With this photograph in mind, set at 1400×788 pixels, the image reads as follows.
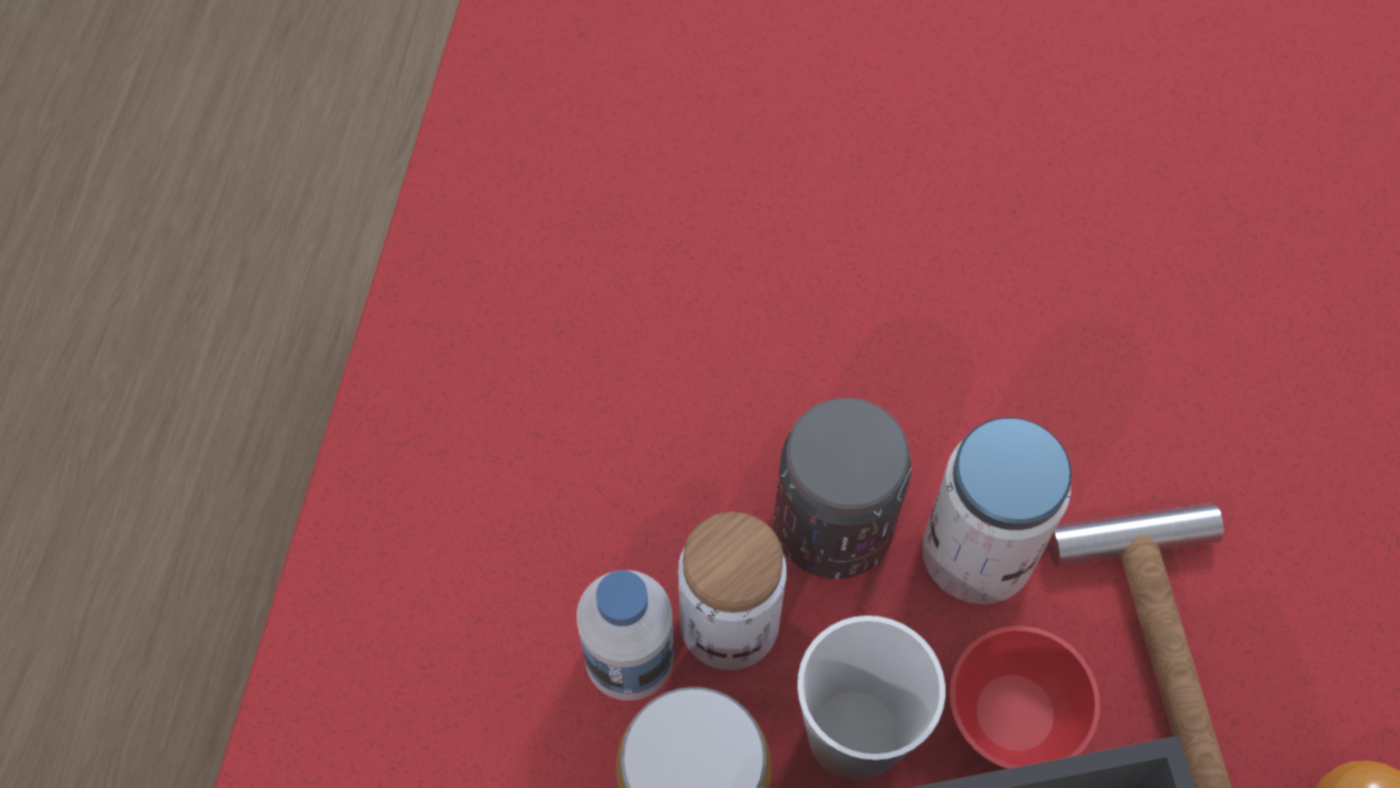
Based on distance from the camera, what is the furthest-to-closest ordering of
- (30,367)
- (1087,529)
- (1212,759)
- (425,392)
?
1. (30,367)
2. (425,392)
3. (1087,529)
4. (1212,759)

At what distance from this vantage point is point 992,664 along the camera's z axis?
101.8 centimetres

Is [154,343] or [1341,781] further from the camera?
[154,343]

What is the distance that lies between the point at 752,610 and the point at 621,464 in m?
0.20

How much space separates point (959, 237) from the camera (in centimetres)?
117.4

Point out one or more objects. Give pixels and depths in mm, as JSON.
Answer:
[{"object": "jar", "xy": [731, 590], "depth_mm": 922}, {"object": "hammer", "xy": [1158, 612], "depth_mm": 1019}]

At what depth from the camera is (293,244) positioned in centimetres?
206.2

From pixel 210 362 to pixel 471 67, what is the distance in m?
0.88

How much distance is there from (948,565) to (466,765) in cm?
32.8

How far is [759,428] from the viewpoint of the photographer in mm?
1105

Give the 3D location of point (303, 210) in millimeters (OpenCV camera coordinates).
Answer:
(-518, -240, 2086)

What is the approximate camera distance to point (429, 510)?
42.40 inches

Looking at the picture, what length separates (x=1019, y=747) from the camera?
1.00 metres

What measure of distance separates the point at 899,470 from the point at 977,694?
6.50 inches

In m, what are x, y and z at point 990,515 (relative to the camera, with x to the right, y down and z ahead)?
(0.168, 0.070, 0.926)

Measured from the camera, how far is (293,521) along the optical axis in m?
1.89

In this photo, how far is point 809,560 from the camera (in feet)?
3.38

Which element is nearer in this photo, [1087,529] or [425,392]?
[1087,529]
